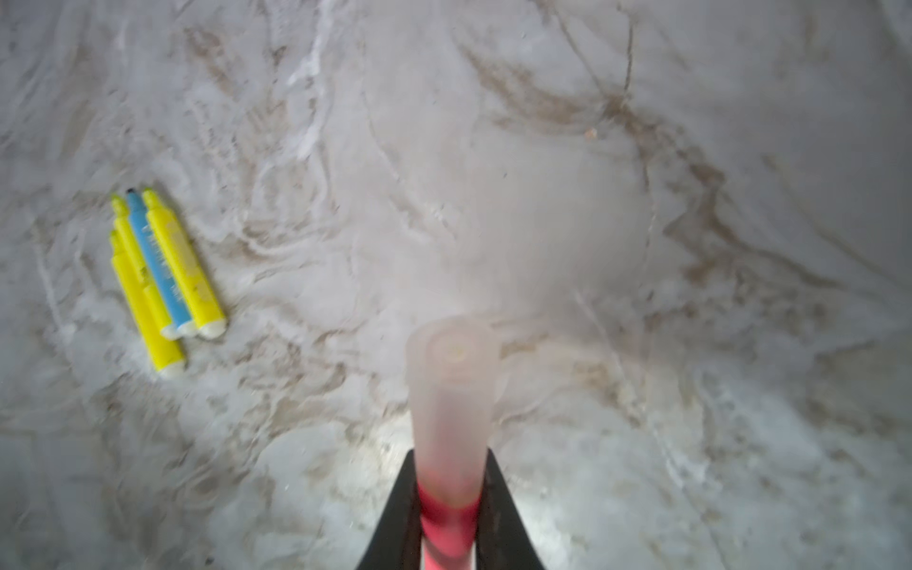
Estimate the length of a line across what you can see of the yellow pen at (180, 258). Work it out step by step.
Actual span ≈ 12.1 cm
Endpoints: (147, 188), (217, 337)
Apparent span = sqrt((217 - 147)^2 + (337 - 188)^2) = 165 px
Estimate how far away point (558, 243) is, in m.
0.151
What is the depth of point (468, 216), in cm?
16.6
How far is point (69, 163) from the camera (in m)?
0.284
